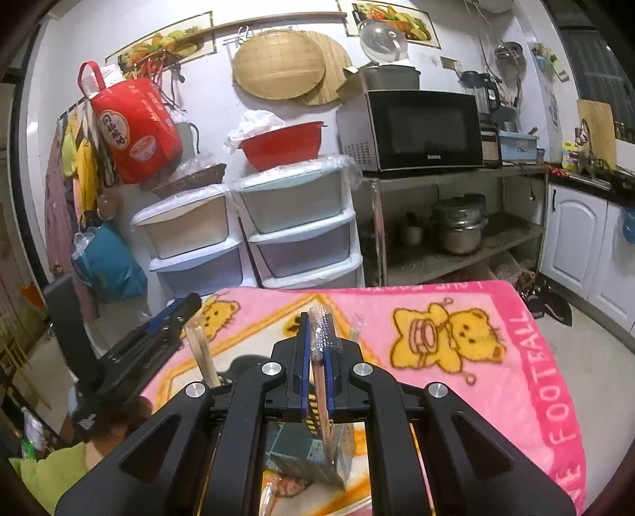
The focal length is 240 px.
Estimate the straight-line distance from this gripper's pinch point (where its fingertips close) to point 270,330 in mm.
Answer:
401

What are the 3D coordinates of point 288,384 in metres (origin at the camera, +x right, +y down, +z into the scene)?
(-0.009, 0.042, 0.075)

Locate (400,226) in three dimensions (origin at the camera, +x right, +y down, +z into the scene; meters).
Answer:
(0.380, -0.153, 1.030)

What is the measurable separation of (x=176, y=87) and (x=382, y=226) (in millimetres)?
1024

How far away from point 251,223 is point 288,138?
28.2cm

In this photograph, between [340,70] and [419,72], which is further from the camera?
[340,70]

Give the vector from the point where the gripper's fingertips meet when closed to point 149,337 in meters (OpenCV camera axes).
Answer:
(-0.122, 0.020, 0.013)

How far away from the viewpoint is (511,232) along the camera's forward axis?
0.976 m

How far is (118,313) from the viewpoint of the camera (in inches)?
37.19

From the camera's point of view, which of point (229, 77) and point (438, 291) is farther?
point (229, 77)

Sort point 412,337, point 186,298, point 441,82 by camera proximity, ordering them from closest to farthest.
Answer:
point 186,298 → point 412,337 → point 441,82

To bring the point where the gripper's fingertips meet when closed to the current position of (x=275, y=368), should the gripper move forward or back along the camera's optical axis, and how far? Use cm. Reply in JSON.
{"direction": "back", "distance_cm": 5.0}

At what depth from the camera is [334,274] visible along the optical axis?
78.2 centimetres

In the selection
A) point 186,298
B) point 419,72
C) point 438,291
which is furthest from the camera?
point 419,72

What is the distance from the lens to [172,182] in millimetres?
639

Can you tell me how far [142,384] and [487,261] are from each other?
1.346 metres

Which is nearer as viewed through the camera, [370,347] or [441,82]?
[370,347]

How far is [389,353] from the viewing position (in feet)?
1.245

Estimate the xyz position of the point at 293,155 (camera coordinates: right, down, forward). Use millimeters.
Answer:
(-65, -315, 681)

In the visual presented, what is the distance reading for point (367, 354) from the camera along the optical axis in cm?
38.8

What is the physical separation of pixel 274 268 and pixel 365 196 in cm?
55.1

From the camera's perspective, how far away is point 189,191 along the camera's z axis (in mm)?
636

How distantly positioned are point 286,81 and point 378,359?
3.286 ft

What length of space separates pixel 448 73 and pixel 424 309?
52.55 inches

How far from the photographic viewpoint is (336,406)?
0.064m

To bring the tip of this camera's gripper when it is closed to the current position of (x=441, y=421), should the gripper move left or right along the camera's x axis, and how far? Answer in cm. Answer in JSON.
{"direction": "right", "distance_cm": 3.5}

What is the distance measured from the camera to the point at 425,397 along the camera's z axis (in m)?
0.063
